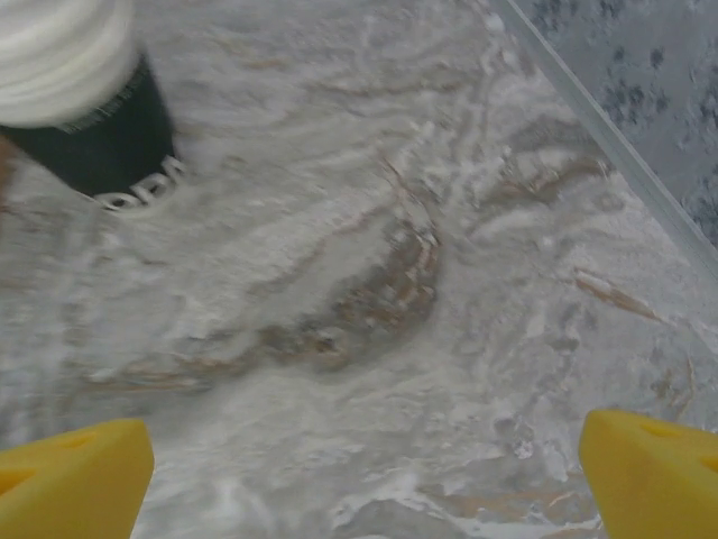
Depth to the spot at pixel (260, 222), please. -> around 266 mm
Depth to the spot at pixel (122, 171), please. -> around 225 mm
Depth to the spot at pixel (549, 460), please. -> around 209 mm
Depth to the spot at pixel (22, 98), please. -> around 167 mm
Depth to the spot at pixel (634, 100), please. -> around 336 mm
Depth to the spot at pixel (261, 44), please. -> around 333 mm
